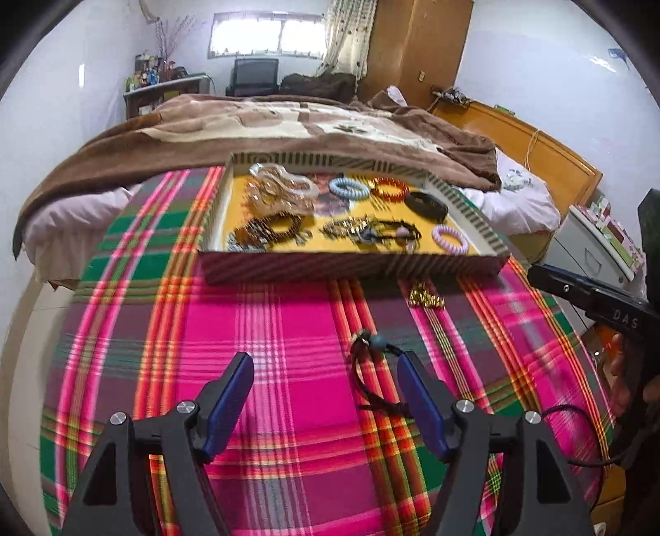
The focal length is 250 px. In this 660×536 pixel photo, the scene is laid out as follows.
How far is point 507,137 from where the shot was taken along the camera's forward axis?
1086 mm

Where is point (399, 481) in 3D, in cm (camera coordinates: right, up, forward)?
(4.2, -11.3, 11.2)

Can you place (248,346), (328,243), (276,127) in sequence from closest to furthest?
(248,346)
(328,243)
(276,127)

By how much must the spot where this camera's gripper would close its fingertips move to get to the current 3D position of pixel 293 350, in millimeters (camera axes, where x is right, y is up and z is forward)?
(-22, -6, 34)

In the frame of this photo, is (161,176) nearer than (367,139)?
Yes

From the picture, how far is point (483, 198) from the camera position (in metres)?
0.623

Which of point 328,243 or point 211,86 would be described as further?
point 211,86

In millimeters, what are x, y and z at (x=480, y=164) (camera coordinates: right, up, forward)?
(671, 543, 863)

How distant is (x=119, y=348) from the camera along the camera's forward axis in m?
0.135

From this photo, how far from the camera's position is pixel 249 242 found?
0.227 meters

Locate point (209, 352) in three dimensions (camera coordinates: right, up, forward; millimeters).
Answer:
(-78, -42, 152)

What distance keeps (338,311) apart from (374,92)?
2.388 m

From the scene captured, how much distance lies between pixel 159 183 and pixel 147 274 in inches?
8.21

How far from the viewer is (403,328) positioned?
192mm

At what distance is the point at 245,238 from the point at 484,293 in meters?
0.254

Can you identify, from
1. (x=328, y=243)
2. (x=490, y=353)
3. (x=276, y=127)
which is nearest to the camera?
(x=490, y=353)

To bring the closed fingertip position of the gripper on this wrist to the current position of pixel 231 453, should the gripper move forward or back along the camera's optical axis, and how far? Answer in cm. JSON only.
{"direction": "back", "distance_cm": 1.9}

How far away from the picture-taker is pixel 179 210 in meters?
0.256

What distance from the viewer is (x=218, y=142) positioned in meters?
0.537

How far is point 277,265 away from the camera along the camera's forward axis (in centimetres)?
18.7

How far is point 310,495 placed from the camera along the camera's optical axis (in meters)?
0.103

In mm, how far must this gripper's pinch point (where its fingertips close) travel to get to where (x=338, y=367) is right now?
36

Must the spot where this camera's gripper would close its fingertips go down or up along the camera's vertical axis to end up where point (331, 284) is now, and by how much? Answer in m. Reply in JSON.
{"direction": "up", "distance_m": 0.039}

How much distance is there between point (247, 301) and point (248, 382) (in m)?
0.085

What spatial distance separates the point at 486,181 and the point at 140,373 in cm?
104.3

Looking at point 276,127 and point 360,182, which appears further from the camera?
point 276,127

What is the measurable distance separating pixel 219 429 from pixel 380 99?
2.054m
